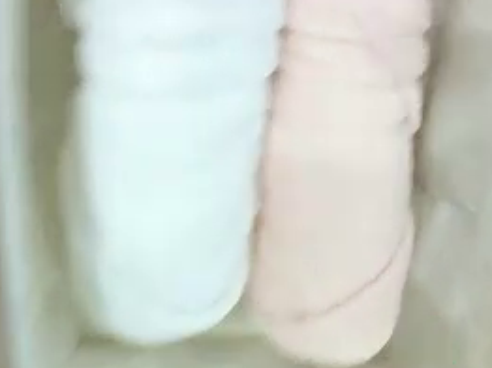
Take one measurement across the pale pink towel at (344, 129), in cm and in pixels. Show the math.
Physical span ≈ 5.6 cm
Edge pixels: (271, 122), (411, 137)
Span in pixels = √((411 - 271)² + (137 - 122)²) = 141 px
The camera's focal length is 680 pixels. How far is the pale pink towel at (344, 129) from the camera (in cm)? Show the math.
Depth = focal length · physical span / span in pixels = 680 · 5.6 / 141 = 27.0 cm
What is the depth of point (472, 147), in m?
0.315
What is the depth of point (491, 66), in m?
0.294
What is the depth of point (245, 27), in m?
0.217
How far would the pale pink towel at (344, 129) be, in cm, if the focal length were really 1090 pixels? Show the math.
Depth = focal length · physical span / span in pixels = 1090 · 5.6 / 141 = 43.3 cm
